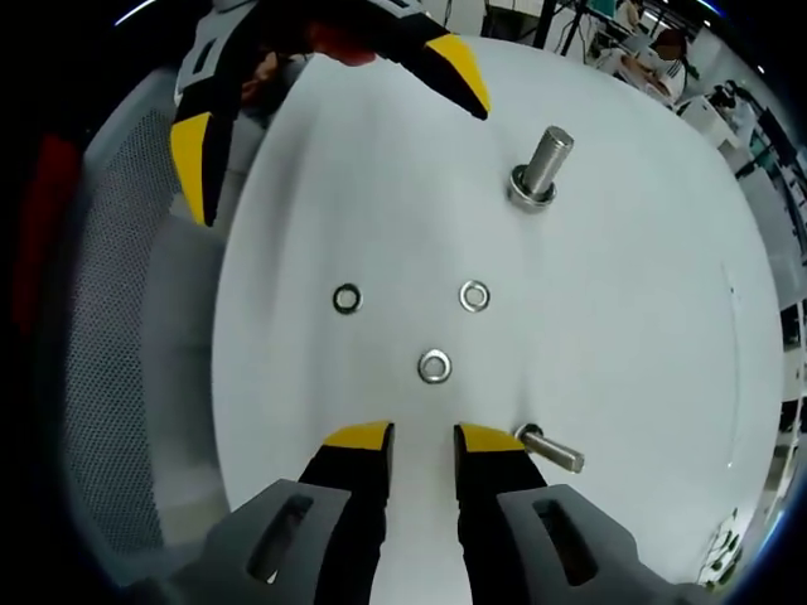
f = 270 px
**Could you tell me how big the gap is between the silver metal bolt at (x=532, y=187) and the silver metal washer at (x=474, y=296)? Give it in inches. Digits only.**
2.5

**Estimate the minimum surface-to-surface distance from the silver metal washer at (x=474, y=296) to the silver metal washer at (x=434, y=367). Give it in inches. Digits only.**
1.2

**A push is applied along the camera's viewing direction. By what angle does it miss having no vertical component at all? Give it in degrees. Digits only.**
75

